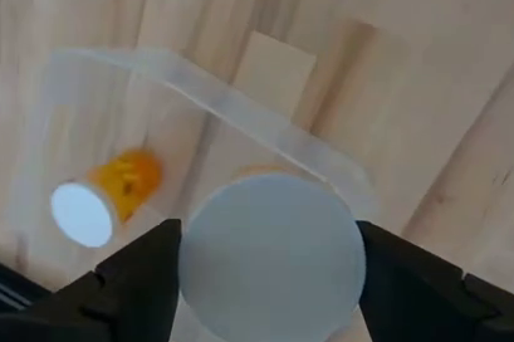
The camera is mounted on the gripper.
Operator: need width of the white cap located at [83, 213]
(a) 10 millimeters (b) 40 millimeters (c) 20 millimeters
Robot: (b)
